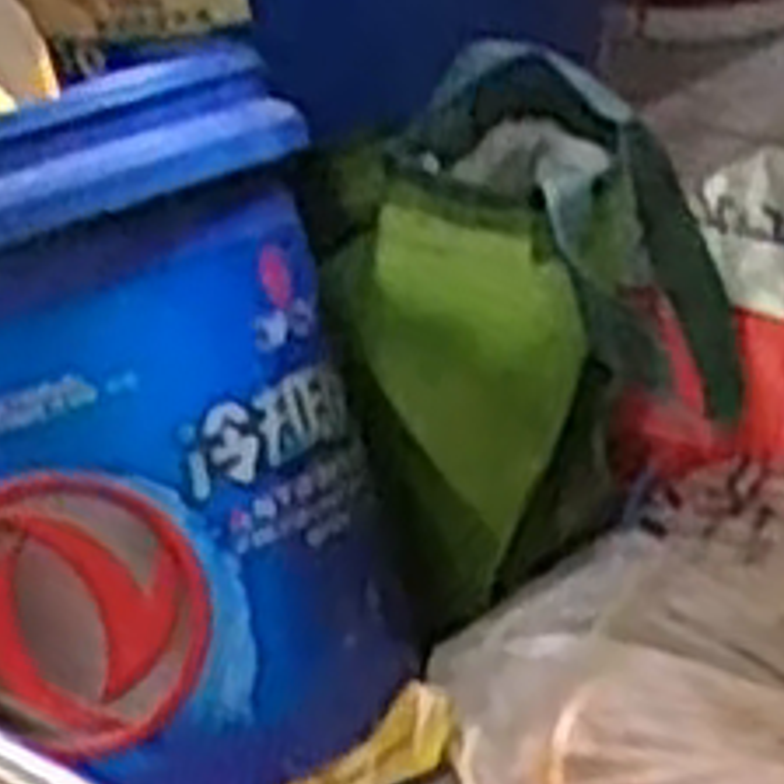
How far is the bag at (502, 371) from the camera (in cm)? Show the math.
Edge pixels: (452, 59), (604, 524)
True size ≈ 19.6 cm
Size in pixels = √((604 − 452)² + (524 − 59)²) = 489 px
Focal length ≈ 2260 px
Distance from the camera = focal length × true size / size in pixels = 2260 × 19.6 / 489 = 90.6 cm
